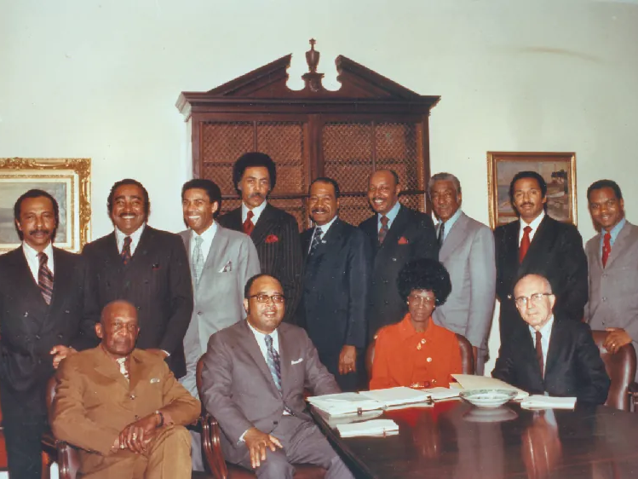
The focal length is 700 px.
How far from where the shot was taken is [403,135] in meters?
5.25

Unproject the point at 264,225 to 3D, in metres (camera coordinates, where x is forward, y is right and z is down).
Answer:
(4.14, -0.32, -0.08)

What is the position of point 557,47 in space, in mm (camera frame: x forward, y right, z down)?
(5936, 2025, -1631)

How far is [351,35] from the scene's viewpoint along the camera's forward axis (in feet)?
18.3

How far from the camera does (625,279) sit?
413 centimetres

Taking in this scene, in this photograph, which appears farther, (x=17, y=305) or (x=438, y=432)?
(x=17, y=305)

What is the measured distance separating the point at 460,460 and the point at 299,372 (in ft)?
4.66

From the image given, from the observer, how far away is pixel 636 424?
2.31 m

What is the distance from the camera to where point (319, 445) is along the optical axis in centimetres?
312

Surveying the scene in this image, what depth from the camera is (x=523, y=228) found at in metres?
4.20

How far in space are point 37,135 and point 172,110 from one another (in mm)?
965

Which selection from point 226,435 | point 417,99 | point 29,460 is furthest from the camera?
point 417,99

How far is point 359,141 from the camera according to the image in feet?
16.9

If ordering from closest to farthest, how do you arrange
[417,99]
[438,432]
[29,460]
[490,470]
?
1. [490,470]
2. [438,432]
3. [29,460]
4. [417,99]

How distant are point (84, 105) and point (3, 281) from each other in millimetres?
1964

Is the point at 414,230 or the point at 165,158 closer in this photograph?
the point at 414,230

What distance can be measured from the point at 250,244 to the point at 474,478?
7.60ft

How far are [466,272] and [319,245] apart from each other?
0.90m

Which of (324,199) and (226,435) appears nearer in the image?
(226,435)

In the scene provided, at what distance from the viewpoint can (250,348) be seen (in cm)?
326

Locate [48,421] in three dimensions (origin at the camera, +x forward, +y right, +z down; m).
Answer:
(3.50, -1.34, 0.90)

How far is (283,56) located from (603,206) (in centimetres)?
254

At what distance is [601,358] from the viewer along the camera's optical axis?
10.6ft
